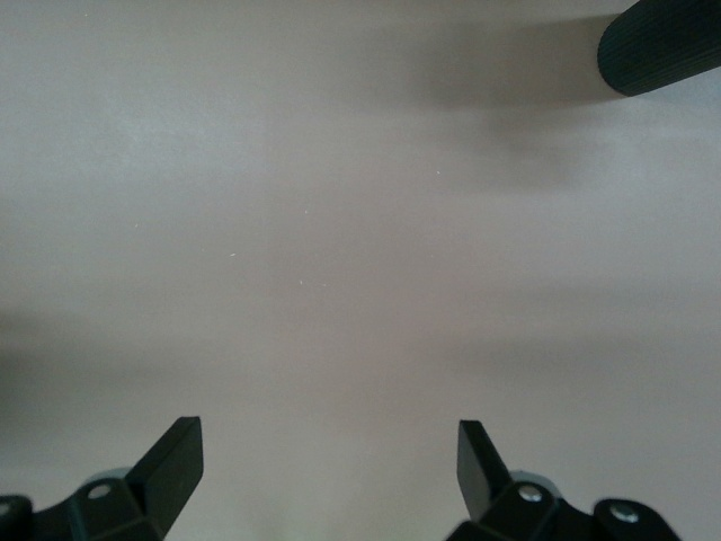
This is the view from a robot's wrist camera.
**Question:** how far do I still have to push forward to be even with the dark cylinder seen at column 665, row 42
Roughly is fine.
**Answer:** 25 centimeters

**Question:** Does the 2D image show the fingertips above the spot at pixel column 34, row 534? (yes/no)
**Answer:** yes

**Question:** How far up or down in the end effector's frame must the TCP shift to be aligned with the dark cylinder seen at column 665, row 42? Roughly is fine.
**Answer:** up 24 centimeters

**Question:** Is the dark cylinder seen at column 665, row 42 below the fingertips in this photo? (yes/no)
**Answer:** no

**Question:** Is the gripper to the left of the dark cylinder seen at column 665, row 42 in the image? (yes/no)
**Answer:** yes

